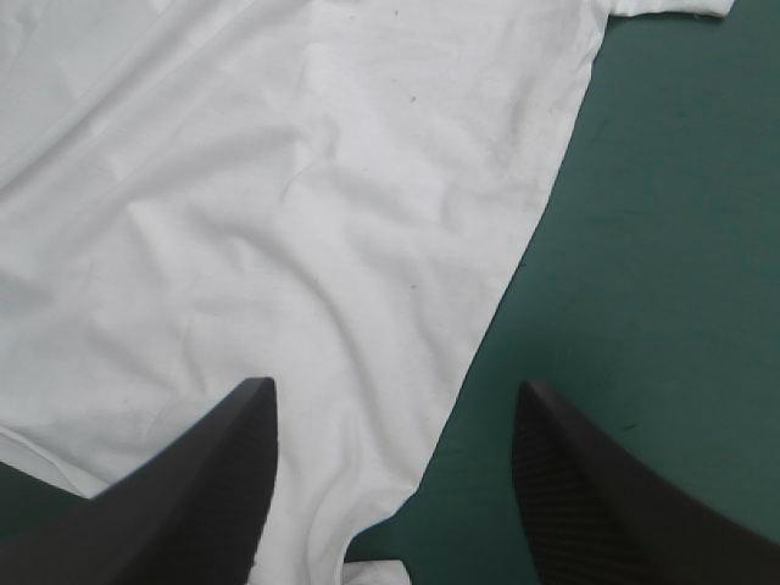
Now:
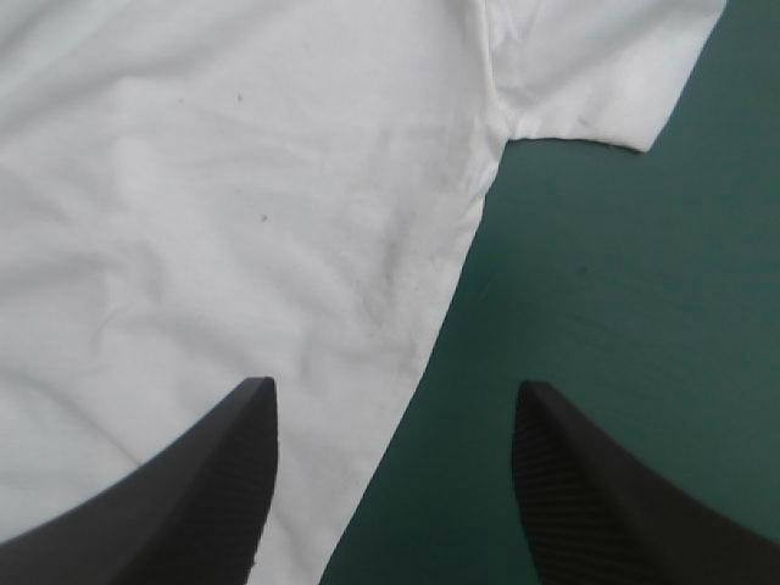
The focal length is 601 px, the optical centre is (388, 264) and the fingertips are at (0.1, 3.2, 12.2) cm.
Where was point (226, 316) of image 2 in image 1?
[384, 173]
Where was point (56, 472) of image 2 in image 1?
[249, 301]
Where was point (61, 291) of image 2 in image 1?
[262, 157]
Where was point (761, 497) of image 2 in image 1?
out of view
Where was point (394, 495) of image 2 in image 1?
[523, 309]
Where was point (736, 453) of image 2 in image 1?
out of view
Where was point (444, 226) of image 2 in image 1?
[560, 83]
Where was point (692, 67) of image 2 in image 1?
out of view
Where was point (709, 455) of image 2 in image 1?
out of view
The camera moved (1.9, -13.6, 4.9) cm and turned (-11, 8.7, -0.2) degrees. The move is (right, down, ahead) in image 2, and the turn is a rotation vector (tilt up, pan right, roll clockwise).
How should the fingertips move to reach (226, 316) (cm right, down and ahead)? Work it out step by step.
In image 1: (384, 173)
Lens distortion: small
Without the rotation = (384, 173) rotated by (11, -8.7, 0.2) degrees = (290, 47)
Shift in y = 47 - 316 = -269 px
Pixels from centre = 47 - 264 = -217 px
Depth = (focal length * move down - pixels from centre * move ahead) / shift = (601 * (-13.6) - (-217) * 4.9) / (-269) = (-8173.6 - (-1063.3)) / (-269) = -7110.3 / (-269) = 26.4 cm
Right of the camera = (x - centre x) * depth / focal length = (226 - 388) * 26.4 / 601 = -7.1 cm
Down from the camera = (y - centre y) * depth / focal length = (316 - 264) * 26.4 / 601 = 2.3 cm
Offset = (right, down, depth) - fingertips = (-7.1, 2.3, 26.4) - (0.1, 3.2, 12.2) = (-7.2, -0.9, 14.2) cm
Would closing now pinch that exact spot? no
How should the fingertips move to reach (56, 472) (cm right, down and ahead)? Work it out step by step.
In image 1: (249, 301)
Lens distortion: small
Without the rotation = (249, 301) rotated by (11, -8.7, 0.2) degrees = (147, 183)
Shift in y = 183 - 472 = -289 px
Pixels from centre = 183 - 264 = -81 px
Depth = (focal length * move down - pixels from centre * move ahead) / shift = (601 * (-13.6) - (-81) * 4.9) / (-289) = (-8173.6 - (-396.9)) / (-289) = -7776.7 / (-289) = 26.9 cm
Right of the camera ≈ -14.7 cm
Down from the camera ≈ 9.2 cm
Offset = (right, down, depth) - fingertips = (-14.7, 9.2, 26.9) - (0.1, 3.2, 12.2) = (-14.8, 6.0, 14.7) cm
Would closing now pinch that exact spot? no
